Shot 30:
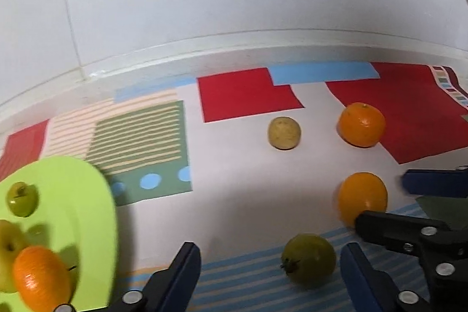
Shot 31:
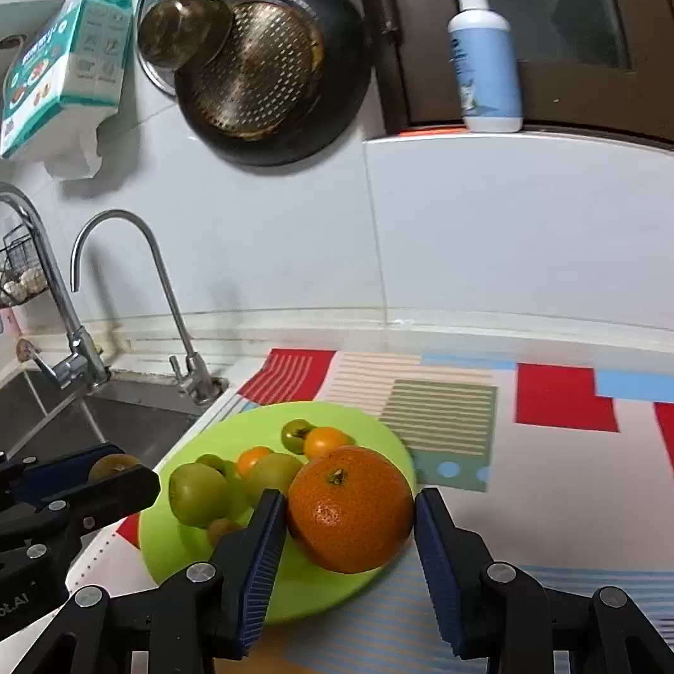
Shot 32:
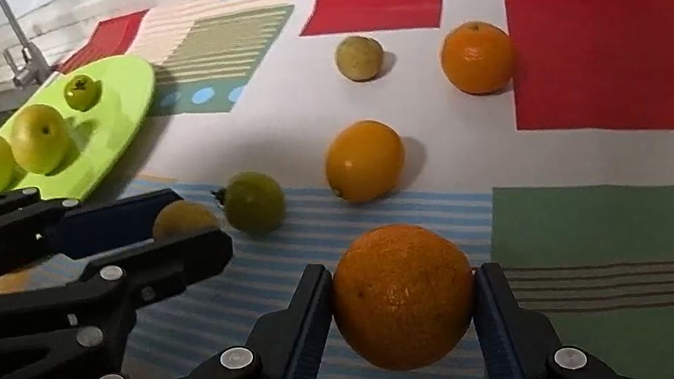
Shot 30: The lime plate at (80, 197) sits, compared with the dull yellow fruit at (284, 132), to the left in the photo.
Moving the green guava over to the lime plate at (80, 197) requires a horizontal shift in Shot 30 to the left.
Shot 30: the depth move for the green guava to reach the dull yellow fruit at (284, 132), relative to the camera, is farther
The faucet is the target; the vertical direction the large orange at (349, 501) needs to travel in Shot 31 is up.
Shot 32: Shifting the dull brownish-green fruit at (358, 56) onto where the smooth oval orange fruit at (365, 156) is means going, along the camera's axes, 0.4 inches to the right, 2.3 inches down and 2.7 inches back.
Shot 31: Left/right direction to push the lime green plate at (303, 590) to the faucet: left.
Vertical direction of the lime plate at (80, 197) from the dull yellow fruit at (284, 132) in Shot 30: down
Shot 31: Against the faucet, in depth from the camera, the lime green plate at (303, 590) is closer.
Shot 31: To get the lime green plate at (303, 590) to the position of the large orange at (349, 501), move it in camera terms 1.1 inches to the right, 3.6 inches up and 4.5 inches back.
